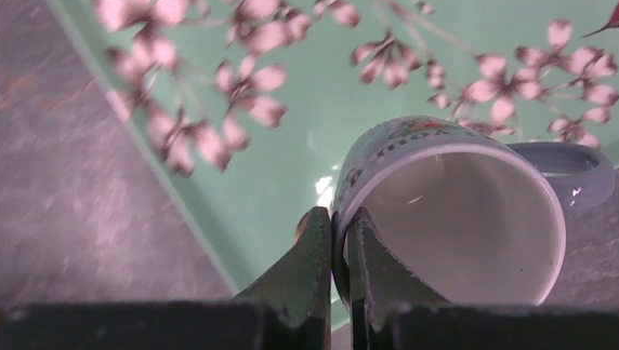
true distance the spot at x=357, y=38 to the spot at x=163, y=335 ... 11.1 inches
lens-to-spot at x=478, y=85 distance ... 12.0 inches
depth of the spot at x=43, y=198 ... 12.2 inches
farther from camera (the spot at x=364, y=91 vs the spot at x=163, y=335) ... the spot at x=364, y=91
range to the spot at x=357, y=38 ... 11.6 inches
